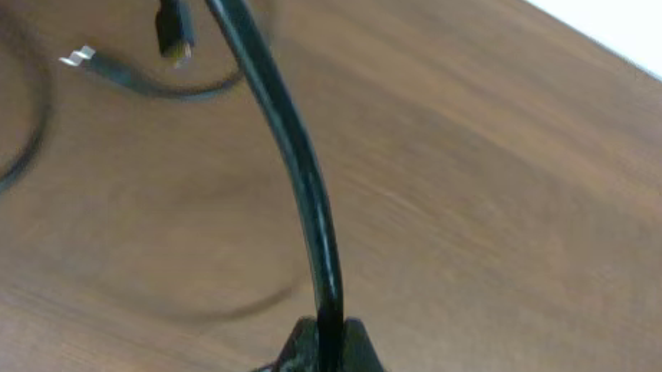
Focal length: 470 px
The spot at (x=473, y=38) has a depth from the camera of 423 mm.
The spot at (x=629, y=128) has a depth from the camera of 444 mm.
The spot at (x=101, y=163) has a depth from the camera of 349 mm.
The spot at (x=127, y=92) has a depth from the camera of 359 mm.
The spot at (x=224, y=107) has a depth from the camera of 372 mm.
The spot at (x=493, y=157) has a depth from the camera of 411 mm.
